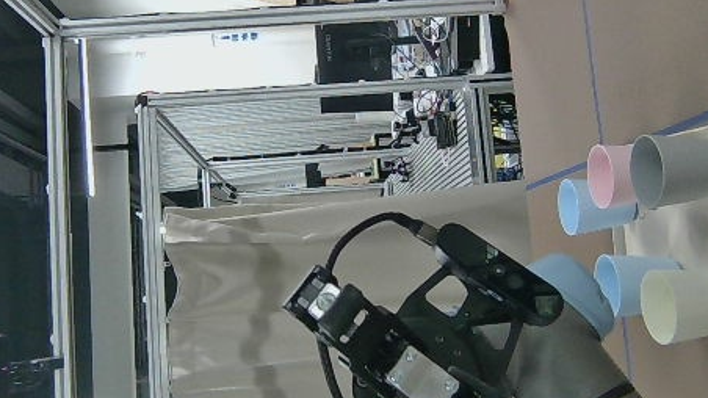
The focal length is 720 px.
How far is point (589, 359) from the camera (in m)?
0.524
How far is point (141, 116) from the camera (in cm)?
213.9
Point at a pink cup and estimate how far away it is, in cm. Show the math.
Pixel: (610, 185)
Edge pixels: (608, 146), (613, 206)
Span in pixels = √((613 - 608)² + (206 - 146)²) = 60 px
Real span ≈ 6.9 cm
Distance = focal length · real span / span in pixels = 720 · 6.9 / 60 = 82.8 cm
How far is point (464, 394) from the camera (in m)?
0.432
